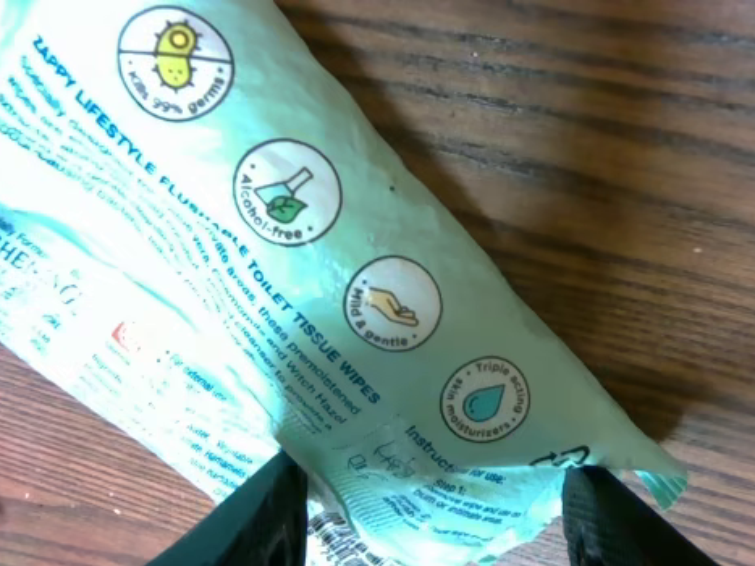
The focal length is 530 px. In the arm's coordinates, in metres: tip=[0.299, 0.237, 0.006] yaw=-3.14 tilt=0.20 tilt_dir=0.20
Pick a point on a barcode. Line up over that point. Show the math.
Barcode: pixel (341, 544)
Spot straight below the gripper: (448, 481)
Offset right in the image ≈ -0.018 m
Offset up in the image ≈ -0.011 m
Image right, in the arm's axes = (cos(yaw), sin(yaw)) = (cos(-3.14), sin(-3.14)) = (-1.000, -0.002)
Image up, in the arm's axes = (-sin(yaw), cos(yaw)) = (0.002, -1.000)
Move = offset right * image right + offset up * image up = -0.018 * (-1.000, -0.002) + (-0.011) * (0.002, -1.000) = (0.018, 0.011) m
Goal = tip + move = (0.299, 0.237) + (0.018, 0.011) = (0.317, 0.248) m
Distance to move = sqrt(0.018^2 + 0.011^2) = 0.021 m
Lined up already (within 0.02 m)? 0.021 >= 0.02, so no
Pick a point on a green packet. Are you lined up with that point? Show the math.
Green packet: pixel (201, 248)
Spot straight below the gripper: (448, 481)
Offset right in the image ≈ -0.031 m
Offset up in the image ≈ 0.048 m
Image right, in the arm's axes = (cos(yaw), sin(yaw)) = (cos(-3.14), sin(-3.14)) = (-1.000, -0.002)
Image up, in the arm's axes = (-sin(yaw), cos(yaw)) = (0.002, -1.000)
Move = offset right * image right + offset up * image up = -0.031 * (-1.000, -0.002) + 0.048 * (0.002, -1.000) = (0.031, -0.048) m
Goal = tip + move = (0.299, 0.237) + (0.031, -0.048) = (0.330, 0.189) m
Distance to move = sqrt(0.031^2 + (-0.048)^2) = 0.057 m
Lined up (within 0.02 m)? 0.057 >= 0.02, so no
